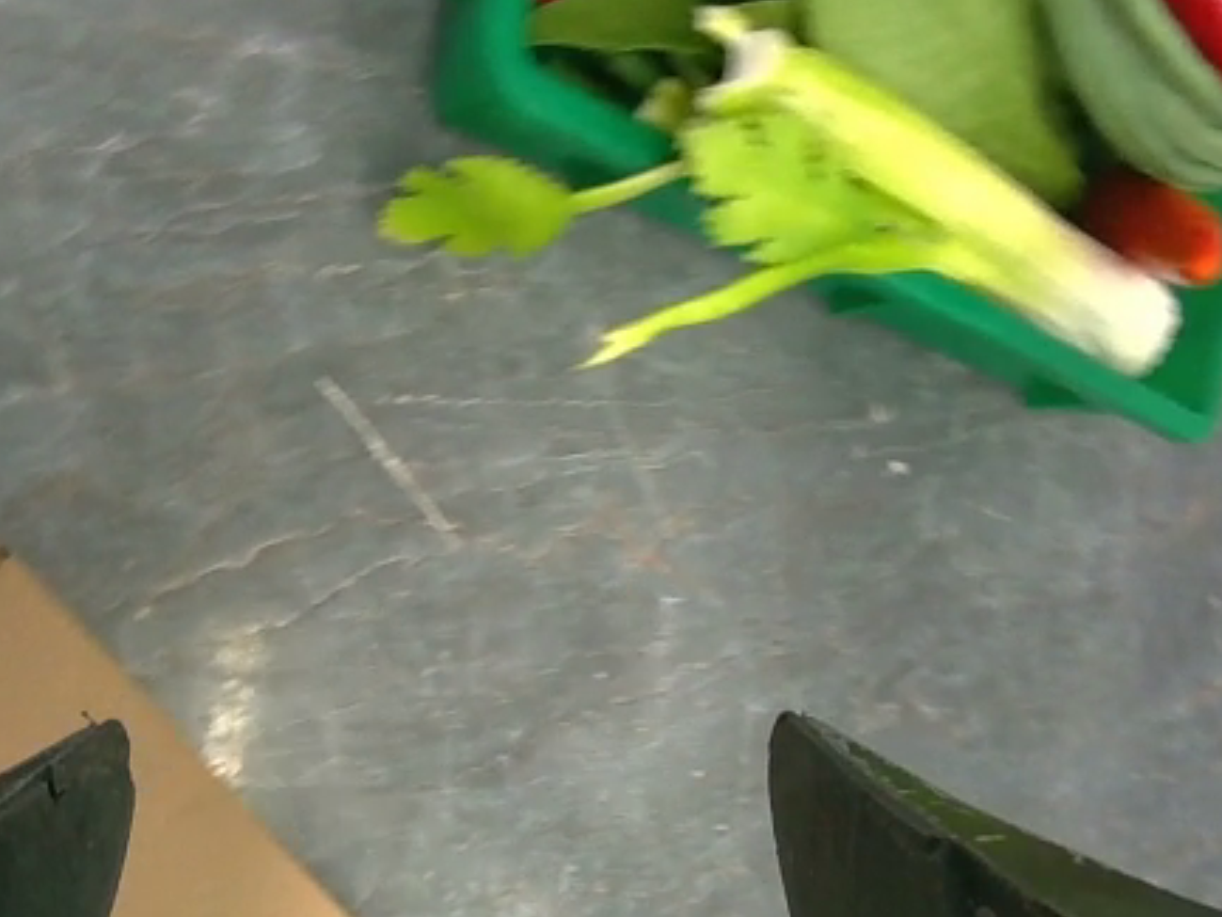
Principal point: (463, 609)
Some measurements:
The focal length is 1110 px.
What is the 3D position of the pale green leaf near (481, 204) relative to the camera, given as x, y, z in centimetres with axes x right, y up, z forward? (0.5, 11.6, 31.6)
